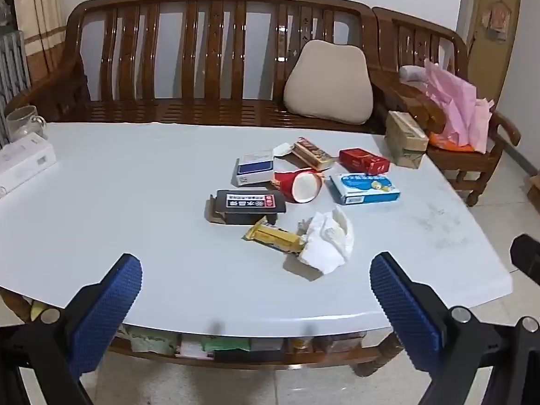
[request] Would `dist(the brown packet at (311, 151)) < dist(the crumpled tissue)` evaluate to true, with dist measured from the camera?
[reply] no
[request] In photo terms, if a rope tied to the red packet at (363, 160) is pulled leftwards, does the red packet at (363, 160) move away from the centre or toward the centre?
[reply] toward the centre
